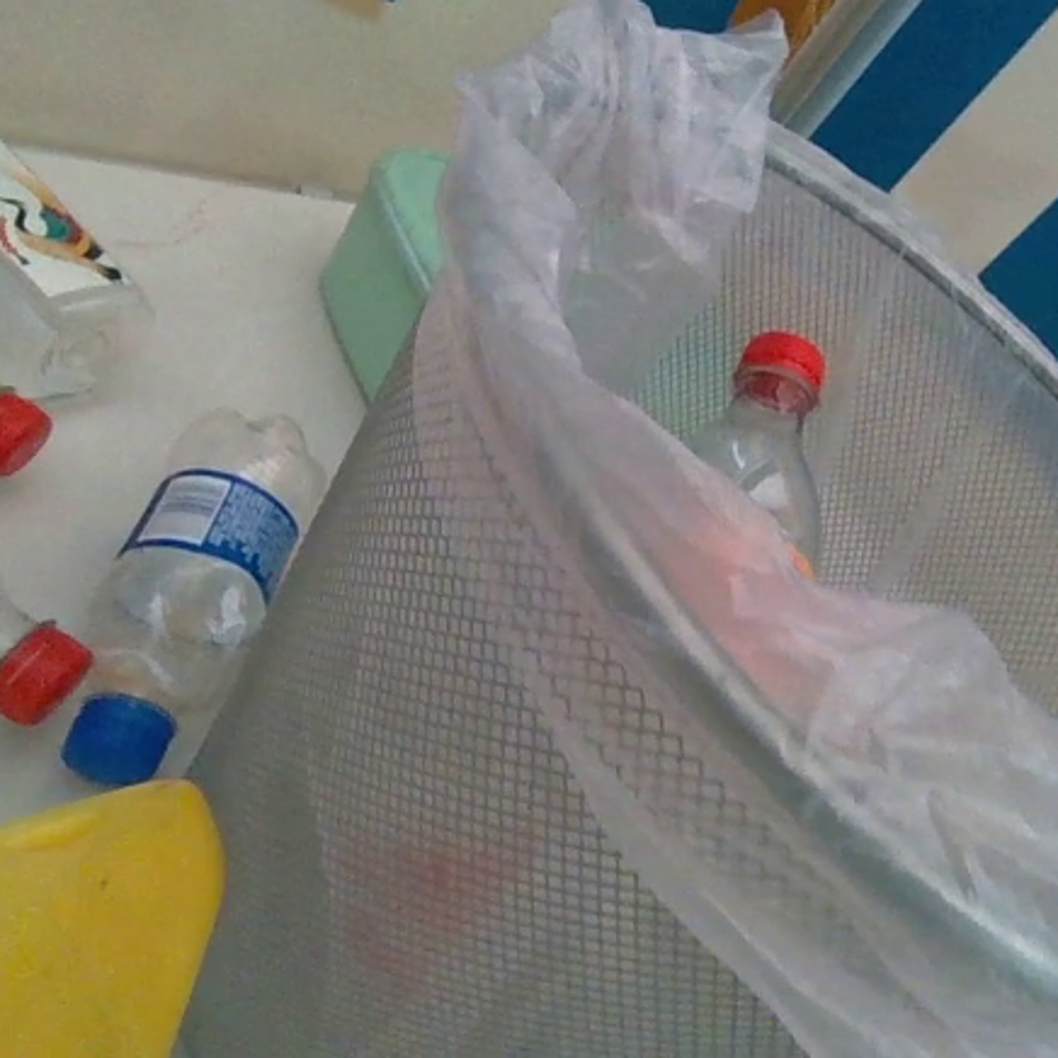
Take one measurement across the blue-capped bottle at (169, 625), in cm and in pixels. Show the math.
Physical size ~ 15.8 cm
Endpoints: (91, 776), (279, 415)
Size in pixels = sqrt((279 - 91)**2 + (776 - 415)**2) = 407 px
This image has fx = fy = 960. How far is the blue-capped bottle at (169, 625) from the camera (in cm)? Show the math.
Depth = focal length * physical size / size in pixels = 960 * 15.8 / 407 = 37.3 cm
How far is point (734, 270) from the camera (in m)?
0.313
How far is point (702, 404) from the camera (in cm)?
34.8
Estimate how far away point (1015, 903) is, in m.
0.123
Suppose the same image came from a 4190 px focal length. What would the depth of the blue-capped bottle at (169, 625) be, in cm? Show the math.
Depth = focal length * physical size / size in pixels = 4190 * 15.8 / 407 = 162.7 cm
